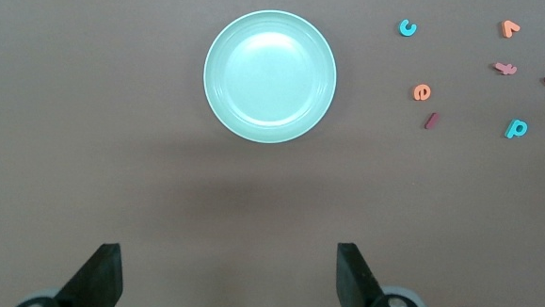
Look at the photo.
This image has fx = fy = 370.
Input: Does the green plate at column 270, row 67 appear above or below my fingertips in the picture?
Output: The green plate at column 270, row 67 appears above the fingertips in the picture.
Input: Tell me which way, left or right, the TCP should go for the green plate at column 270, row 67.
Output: Right, as far as I can tell.
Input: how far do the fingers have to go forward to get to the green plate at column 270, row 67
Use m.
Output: 0.402 m forward.
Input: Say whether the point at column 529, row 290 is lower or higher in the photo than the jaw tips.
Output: In the photo, the point at column 529, row 290 appears lower than the jaw tips.
